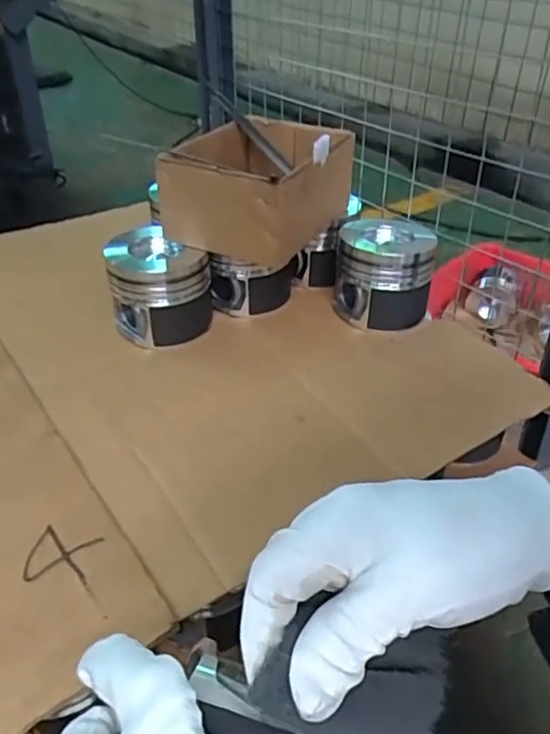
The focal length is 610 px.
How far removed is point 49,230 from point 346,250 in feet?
1.593

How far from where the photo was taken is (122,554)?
459 mm

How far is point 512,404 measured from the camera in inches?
24.40

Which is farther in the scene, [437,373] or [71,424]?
[437,373]

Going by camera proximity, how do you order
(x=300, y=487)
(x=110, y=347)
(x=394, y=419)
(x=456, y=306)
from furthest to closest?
(x=456, y=306) → (x=110, y=347) → (x=394, y=419) → (x=300, y=487)

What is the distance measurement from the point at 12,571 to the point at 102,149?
1.945m

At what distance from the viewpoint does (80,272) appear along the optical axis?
32.48 inches

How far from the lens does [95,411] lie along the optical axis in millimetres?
591

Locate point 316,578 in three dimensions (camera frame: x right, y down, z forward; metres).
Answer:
(0.017, 0.086, 0.250)

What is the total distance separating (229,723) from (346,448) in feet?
1.104

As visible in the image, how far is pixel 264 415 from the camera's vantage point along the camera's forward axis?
1.911ft

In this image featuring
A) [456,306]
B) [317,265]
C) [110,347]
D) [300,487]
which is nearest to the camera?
[300,487]

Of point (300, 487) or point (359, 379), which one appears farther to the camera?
point (359, 379)

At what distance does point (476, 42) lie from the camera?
0.533 metres

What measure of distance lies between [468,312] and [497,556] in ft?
4.129

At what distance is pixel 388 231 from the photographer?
72.3 centimetres

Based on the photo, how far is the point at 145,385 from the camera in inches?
24.48

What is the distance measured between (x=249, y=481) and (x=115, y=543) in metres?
0.119

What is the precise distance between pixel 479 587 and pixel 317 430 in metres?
0.337

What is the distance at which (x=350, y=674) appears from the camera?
24.6 cm

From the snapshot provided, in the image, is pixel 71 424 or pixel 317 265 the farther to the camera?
pixel 317 265

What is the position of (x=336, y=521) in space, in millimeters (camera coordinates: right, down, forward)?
(26, 64, 257)

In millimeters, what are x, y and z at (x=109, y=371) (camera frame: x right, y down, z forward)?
(-172, 5, 646)
